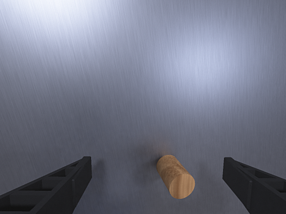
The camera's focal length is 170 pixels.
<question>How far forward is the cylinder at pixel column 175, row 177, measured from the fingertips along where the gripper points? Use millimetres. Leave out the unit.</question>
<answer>20</answer>
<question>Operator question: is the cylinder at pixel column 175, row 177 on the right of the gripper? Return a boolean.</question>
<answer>true</answer>
